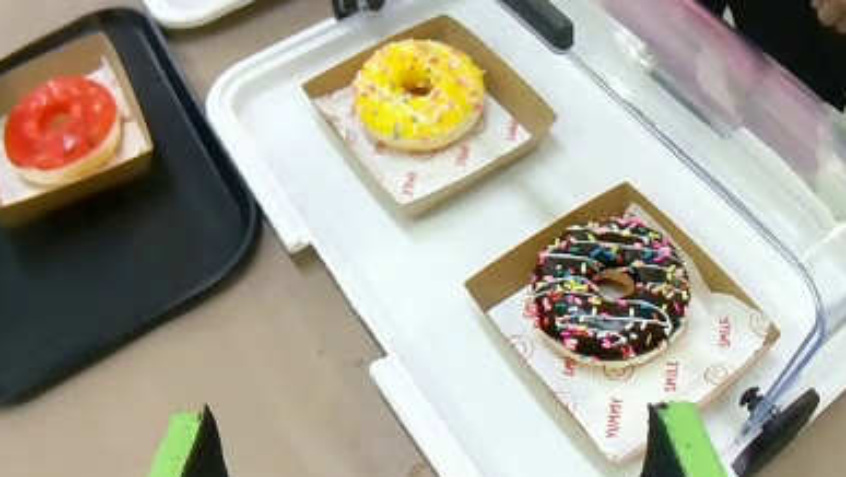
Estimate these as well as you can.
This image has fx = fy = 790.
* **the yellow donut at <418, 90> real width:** 89 mm
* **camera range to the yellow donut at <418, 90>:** 553 mm
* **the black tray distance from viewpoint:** 496 mm
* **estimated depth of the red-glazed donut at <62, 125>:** 535 mm
